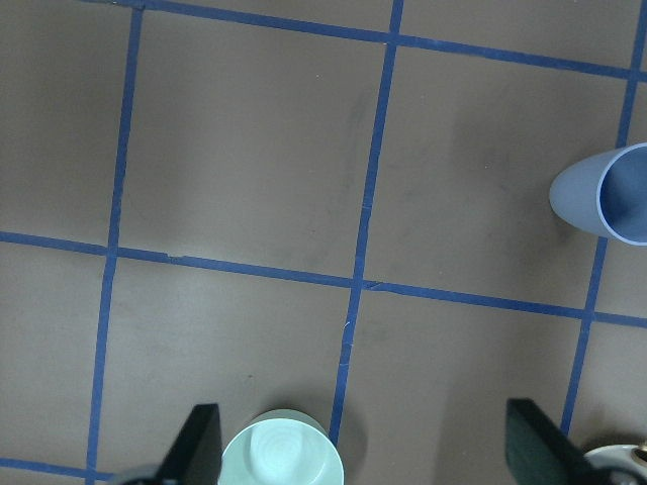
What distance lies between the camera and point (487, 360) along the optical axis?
47.7 cm

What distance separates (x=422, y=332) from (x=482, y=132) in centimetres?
20.5

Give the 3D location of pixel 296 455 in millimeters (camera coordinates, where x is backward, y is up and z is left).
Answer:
(-484, -219, 30)

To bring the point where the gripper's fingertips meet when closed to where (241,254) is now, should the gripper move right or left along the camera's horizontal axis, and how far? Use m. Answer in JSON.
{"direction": "left", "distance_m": 0.095}

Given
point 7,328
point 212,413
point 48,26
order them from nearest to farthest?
point 212,413, point 48,26, point 7,328

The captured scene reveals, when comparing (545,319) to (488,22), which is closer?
(488,22)

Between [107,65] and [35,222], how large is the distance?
16.9 centimetres

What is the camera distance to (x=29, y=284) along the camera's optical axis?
0.47 metres

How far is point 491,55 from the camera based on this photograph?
445 millimetres

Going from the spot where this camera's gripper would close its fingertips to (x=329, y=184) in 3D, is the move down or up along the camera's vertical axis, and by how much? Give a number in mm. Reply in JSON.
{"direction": "up", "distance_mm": 114}

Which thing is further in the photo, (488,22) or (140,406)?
(140,406)

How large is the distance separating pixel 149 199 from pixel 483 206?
327 millimetres

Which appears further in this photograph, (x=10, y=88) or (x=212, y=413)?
(x=10, y=88)

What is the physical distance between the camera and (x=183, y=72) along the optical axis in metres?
0.45

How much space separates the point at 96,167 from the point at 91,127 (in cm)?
3.8

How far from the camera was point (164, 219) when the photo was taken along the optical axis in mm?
461

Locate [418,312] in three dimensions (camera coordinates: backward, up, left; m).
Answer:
(-0.472, -0.070, -0.093)

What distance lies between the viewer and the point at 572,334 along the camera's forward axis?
0.47 meters

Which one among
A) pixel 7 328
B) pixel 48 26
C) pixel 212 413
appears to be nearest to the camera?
pixel 212 413

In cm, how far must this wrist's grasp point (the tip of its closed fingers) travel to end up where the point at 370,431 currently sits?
35.4

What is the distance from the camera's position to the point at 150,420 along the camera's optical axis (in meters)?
0.48

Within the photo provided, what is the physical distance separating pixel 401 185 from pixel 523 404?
33.6 cm

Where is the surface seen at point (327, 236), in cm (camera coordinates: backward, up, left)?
(-46.3, 0.6, -0.1)

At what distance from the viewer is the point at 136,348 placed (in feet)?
1.56

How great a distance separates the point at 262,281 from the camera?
18.42 inches

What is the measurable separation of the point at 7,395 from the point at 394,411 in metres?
0.40

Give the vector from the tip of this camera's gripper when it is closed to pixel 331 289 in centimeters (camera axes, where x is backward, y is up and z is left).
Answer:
(-30.9, 1.1, 0.6)
